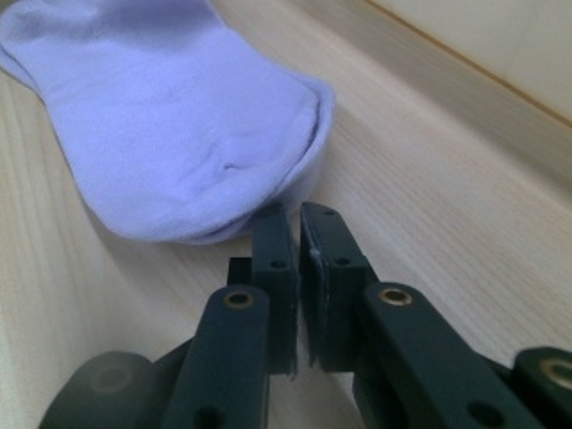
Where along the depth axis is the spot at pixel x=24, y=49, counting from the camera (centimetres)? -> 16.3
Range to the spot at pixel x=567, y=344 (centimetres)? -> 10.1
Estimate the camera's range to the sock at x=176, y=126. (Unit: centimetres) -> 12.3
Between the spot at pixel x=372, y=131 and the spot at pixel x=488, y=344, what's closest to the camera? -> spot at pixel x=488, y=344
Is the spot at pixel x=383, y=133 in front of the spot at pixel x=379, y=372, as seen from the camera? Write 1 for yes and 0 for no. -> 0
From where this photo was taken, how far away is the spot at pixel x=54, y=240 (centimetres)? -> 12.1
Distance between the sock at x=176, y=126 and the spot at pixel x=567, y=344 please
(Unit: centimetres) -> 12.3
